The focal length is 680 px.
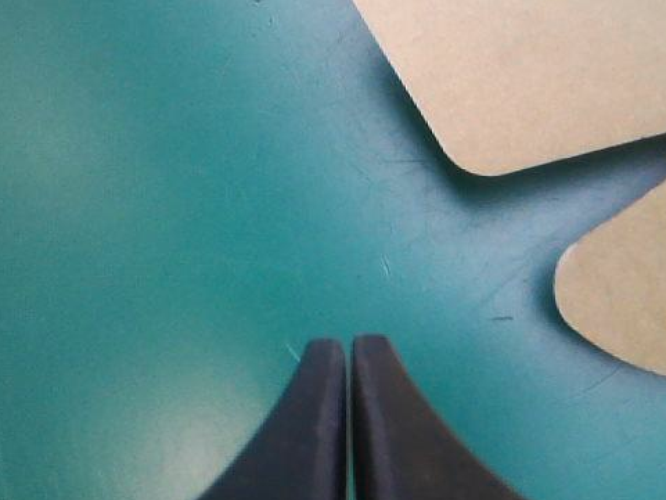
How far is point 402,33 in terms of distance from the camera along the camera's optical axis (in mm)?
233

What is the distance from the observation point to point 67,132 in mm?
329

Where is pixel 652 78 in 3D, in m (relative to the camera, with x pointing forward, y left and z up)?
(0.240, -0.113, 0.061)

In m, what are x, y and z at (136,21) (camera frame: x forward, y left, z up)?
(0.328, 0.095, 0.111)

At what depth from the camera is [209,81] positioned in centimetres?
31.8

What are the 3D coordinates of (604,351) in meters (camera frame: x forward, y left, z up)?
(0.273, -0.107, -0.040)

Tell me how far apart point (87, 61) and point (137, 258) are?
10.1 cm

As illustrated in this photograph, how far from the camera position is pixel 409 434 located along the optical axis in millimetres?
85

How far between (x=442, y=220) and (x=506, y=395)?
0.07m

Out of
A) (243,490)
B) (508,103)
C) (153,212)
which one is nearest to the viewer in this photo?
(243,490)

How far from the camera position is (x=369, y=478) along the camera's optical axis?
88mm

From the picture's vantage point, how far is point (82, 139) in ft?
1.07

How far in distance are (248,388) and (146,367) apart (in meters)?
0.05

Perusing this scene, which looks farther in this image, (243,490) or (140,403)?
(140,403)

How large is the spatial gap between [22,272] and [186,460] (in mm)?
117

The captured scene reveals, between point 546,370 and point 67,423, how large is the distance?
0.684 ft

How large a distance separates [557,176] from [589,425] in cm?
10.0

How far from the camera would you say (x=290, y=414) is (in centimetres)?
9.1

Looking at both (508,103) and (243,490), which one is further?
(508,103)

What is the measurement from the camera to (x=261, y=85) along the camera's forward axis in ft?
1.02

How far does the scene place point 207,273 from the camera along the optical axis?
0.31 metres

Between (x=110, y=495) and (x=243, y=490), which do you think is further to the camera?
(x=110, y=495)

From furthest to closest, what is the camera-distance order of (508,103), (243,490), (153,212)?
1. (153,212)
2. (508,103)
3. (243,490)
